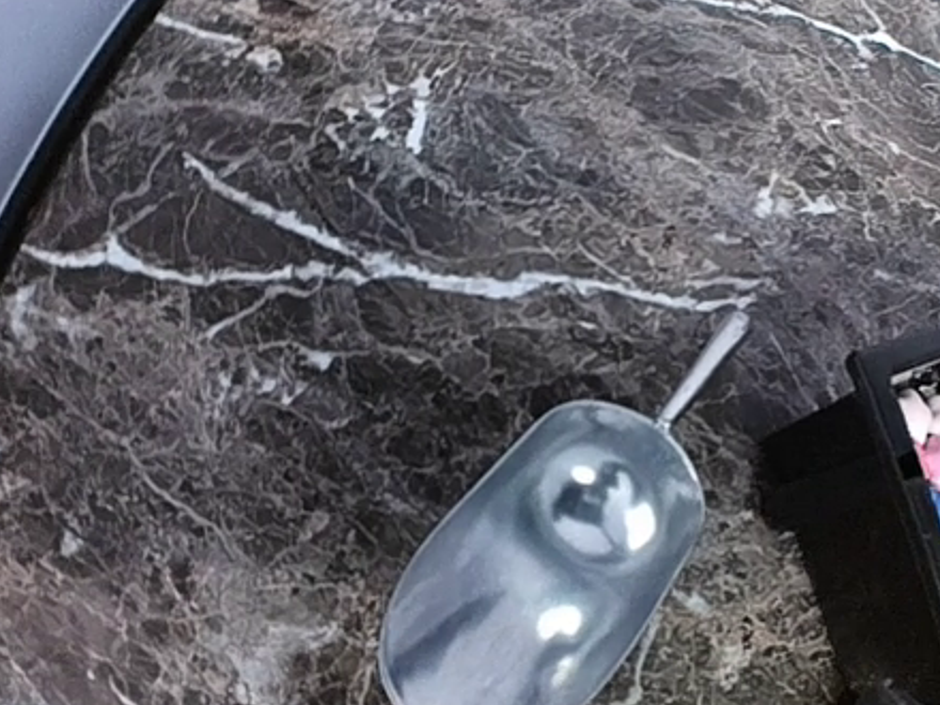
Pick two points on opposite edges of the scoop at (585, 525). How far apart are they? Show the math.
Physical size ≈ 5.7 cm
Opposite edges: (500, 458), (667, 591)
Size in pixels = √((667 − 500)² + (591 − 458)²) = 213 px
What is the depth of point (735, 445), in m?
0.26
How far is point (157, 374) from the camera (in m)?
0.22
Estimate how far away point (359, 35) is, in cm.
28.3
